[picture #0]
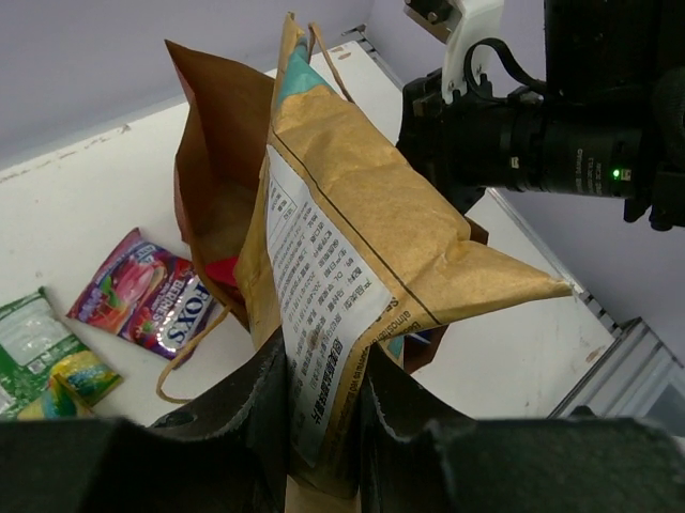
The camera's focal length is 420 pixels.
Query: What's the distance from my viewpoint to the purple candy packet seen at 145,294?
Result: 0.493 m
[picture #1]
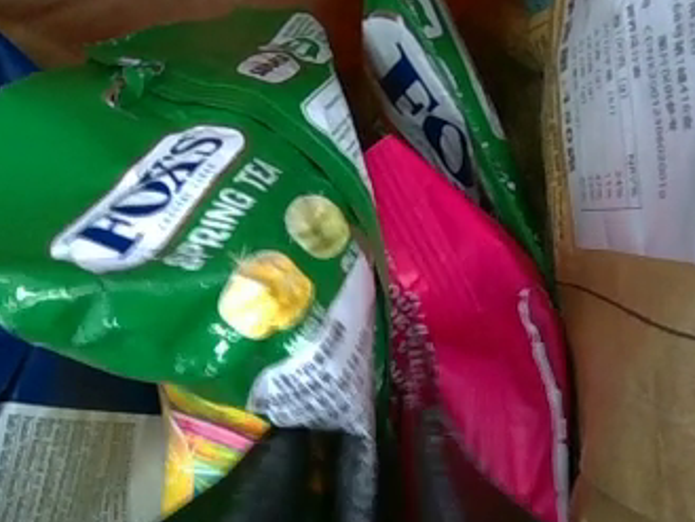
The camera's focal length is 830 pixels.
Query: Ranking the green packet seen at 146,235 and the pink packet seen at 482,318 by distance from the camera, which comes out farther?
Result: the pink packet
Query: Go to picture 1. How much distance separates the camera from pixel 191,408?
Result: 0.123 m
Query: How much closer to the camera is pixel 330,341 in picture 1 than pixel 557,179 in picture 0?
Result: 0.128 m
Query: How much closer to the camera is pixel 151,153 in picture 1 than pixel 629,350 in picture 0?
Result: 0.535 m
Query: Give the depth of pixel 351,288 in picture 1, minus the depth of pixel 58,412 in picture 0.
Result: -0.290 m
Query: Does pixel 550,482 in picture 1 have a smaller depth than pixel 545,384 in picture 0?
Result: yes
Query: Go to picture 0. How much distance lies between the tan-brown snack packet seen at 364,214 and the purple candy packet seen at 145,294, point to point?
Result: 0.455 m
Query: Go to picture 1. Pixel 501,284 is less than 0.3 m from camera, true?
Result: yes
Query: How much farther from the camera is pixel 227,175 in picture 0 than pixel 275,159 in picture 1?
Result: 0.421 m
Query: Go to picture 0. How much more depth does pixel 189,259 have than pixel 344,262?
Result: 0.442 m
